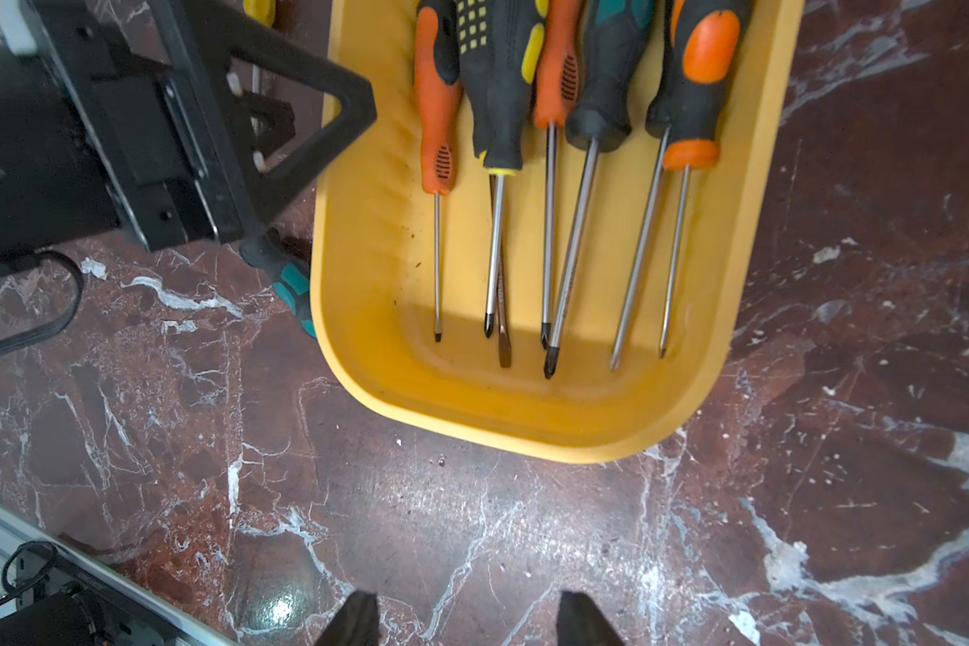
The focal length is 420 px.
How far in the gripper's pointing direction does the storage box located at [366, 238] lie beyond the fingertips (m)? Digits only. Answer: 0.149
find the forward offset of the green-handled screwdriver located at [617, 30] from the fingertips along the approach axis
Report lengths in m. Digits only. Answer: 0.145
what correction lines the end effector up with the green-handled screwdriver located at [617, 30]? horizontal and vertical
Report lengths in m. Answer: 0.060 to the right; 0.127 up
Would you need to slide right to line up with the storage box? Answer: no
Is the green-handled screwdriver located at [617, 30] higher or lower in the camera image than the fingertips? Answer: higher
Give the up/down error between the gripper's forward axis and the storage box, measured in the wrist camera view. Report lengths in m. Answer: 0.050 up
